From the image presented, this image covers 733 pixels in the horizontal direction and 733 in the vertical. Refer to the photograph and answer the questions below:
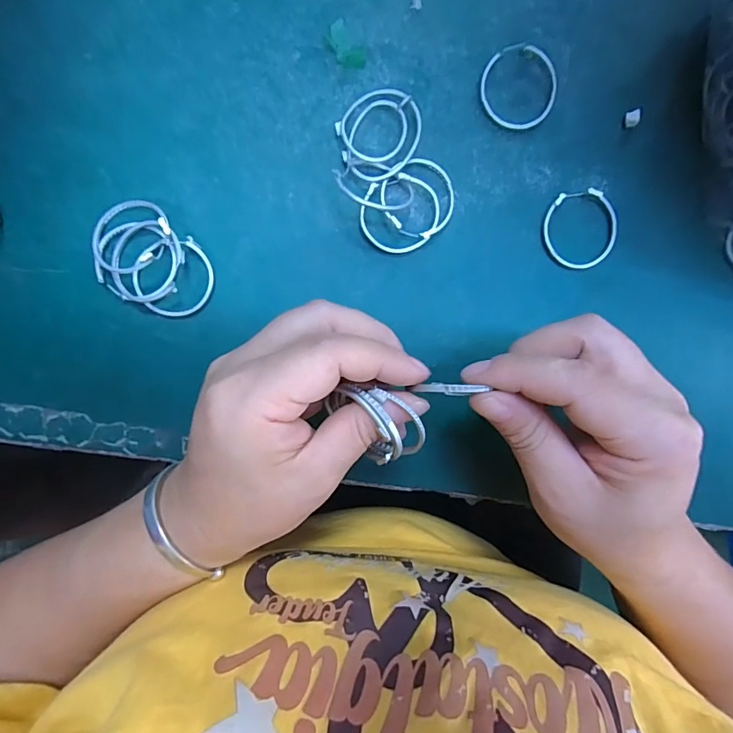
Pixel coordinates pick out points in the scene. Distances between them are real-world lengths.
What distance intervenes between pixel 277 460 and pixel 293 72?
19.9cm

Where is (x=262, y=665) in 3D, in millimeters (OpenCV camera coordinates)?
(-35, 99, 146)

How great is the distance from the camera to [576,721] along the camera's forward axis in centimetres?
15.1

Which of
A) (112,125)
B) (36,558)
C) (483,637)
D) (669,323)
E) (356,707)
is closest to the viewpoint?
(356,707)

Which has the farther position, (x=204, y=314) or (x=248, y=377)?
(x=204, y=314)

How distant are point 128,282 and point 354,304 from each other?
4.58 inches

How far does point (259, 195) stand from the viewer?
23.3 centimetres

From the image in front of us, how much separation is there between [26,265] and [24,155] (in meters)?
0.055

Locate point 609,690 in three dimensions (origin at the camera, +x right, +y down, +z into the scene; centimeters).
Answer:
(8.9, 11.8, 16.1)

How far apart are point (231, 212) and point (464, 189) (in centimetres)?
12.3

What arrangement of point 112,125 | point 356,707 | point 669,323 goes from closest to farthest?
1. point 356,707
2. point 112,125
3. point 669,323

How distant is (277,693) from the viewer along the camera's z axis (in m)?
0.141

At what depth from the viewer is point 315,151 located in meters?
0.234

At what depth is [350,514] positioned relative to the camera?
0.285m

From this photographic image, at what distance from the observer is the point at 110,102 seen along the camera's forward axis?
0.749ft

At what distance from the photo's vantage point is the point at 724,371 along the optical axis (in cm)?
25.3

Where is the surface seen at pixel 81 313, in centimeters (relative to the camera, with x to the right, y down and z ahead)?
(-14.8, -2.7, 23.0)

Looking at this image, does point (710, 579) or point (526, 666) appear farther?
point (710, 579)

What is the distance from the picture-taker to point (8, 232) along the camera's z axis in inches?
8.85

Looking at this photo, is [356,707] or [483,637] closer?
[356,707]

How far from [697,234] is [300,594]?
27.2 cm

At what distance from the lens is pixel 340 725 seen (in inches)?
5.57

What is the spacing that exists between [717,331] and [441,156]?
0.603 feet
